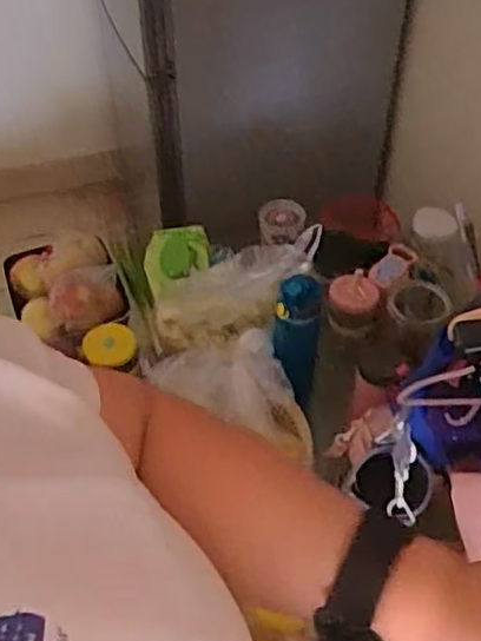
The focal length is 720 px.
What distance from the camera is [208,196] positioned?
7.392ft

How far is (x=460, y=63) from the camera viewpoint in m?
1.540

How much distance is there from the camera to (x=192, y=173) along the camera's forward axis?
224.1 cm

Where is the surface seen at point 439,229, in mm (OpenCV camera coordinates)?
(359, -166, 1301)

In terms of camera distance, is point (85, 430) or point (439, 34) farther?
point (439, 34)

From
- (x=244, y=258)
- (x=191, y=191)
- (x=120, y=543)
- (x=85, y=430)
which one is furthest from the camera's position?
(x=191, y=191)

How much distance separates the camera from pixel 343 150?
79.33 inches

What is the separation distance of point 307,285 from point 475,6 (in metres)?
0.738

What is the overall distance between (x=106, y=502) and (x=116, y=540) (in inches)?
0.60

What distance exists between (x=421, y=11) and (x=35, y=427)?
1.543 meters

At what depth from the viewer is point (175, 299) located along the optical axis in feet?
4.097

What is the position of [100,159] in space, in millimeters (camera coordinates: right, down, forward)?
(-464, -537, 2385)

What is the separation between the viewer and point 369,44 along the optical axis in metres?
1.692

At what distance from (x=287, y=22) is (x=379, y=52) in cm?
24.3

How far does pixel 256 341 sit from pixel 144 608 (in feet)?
2.977

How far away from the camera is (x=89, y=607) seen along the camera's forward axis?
25.4 cm

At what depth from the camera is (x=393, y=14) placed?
161.7 cm

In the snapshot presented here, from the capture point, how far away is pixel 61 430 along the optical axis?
0.955ft

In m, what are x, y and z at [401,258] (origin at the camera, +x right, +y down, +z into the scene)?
(0.292, -0.113, 1.308)

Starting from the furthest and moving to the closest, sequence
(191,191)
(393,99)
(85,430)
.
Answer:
(191,191)
(393,99)
(85,430)

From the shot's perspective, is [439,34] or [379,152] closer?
[439,34]
